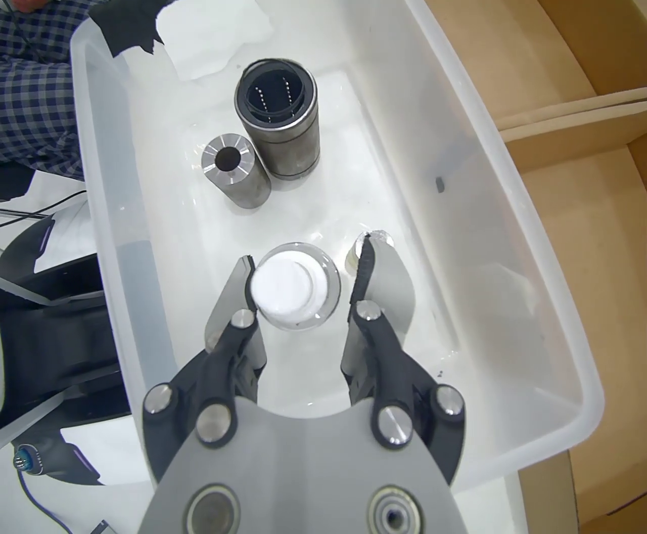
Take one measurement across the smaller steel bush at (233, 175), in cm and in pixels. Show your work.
Physical size: about 3.6 cm
Opposite edges: (220, 190), (255, 152)
Apparent size = sqrt((255 - 220)^2 + (190 - 152)^2) = 52 px
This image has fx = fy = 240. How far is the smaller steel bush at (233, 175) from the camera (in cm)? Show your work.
Depth = focal length * physical size / apparent size = 240 * 3.6 / 52 = 16.6 cm
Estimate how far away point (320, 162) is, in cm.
21.3
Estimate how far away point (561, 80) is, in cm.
20.4
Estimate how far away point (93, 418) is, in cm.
41.8
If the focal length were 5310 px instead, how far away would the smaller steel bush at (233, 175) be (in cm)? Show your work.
Depth = focal length * physical size / apparent size = 5310 * 3.6 / 52 = 367.6 cm
